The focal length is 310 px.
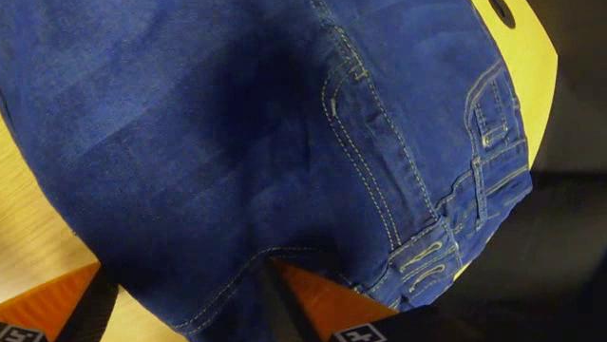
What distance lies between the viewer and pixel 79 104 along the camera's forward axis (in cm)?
10.1

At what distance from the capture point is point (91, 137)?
4.16 inches

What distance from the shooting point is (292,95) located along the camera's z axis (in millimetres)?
150

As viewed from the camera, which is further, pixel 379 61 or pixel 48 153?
pixel 379 61

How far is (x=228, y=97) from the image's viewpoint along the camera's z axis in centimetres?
13.2

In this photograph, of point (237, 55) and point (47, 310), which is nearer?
point (47, 310)

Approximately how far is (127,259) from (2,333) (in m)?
0.078

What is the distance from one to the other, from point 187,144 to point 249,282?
8.6 centimetres

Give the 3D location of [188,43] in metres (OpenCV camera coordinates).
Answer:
(-0.049, -0.065, 0.119)

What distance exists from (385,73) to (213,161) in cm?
11.6

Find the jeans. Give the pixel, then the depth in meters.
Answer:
[192,66], 0.121 meters

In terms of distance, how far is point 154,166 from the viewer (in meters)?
0.120

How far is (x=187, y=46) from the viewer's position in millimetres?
119

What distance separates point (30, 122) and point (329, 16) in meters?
0.168

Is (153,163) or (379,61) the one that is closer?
(153,163)

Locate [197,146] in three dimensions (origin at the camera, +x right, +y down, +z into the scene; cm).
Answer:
(-4.7, -1.2, 12.8)

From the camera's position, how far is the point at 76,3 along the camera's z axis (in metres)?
0.089

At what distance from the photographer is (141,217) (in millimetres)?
120
